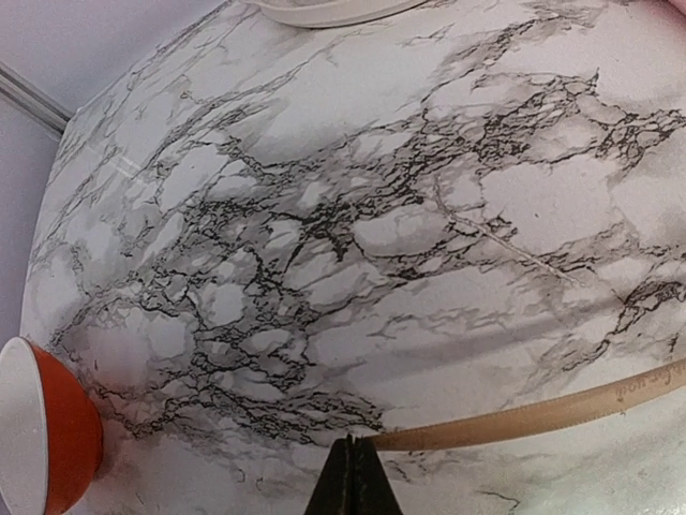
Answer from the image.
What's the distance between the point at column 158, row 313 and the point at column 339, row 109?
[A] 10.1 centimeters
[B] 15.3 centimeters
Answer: [B] 15.3 centimeters
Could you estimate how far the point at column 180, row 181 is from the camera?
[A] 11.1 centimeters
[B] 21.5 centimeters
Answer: [B] 21.5 centimeters
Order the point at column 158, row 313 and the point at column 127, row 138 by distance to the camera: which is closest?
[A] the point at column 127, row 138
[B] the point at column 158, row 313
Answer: [B] the point at column 158, row 313
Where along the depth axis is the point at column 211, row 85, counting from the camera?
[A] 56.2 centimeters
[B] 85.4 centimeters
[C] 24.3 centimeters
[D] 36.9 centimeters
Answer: [C] 24.3 centimeters
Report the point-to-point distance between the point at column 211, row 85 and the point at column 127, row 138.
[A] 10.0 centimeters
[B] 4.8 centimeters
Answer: [A] 10.0 centimeters
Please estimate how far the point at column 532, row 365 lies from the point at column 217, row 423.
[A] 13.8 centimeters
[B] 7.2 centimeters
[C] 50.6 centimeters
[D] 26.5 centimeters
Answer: [A] 13.8 centimeters
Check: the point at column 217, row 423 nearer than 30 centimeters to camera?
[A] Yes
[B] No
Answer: [A] Yes
